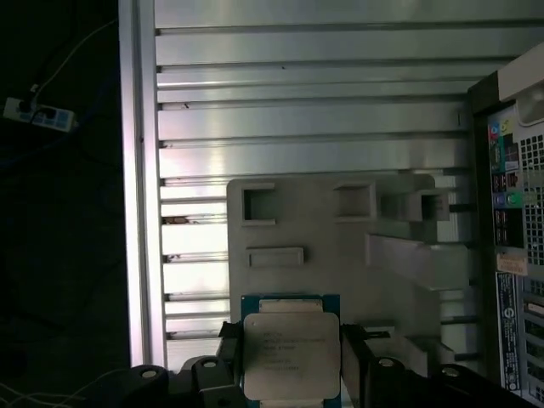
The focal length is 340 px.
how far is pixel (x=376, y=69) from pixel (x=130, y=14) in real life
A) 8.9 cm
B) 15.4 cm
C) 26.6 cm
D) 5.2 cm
C)

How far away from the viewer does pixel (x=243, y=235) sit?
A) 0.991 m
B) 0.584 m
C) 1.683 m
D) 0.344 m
D)

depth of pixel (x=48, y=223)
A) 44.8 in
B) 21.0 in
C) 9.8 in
A)

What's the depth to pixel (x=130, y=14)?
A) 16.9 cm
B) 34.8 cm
B)

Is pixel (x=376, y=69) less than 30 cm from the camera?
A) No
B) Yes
A)

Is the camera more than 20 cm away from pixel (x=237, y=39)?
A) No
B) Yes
B)

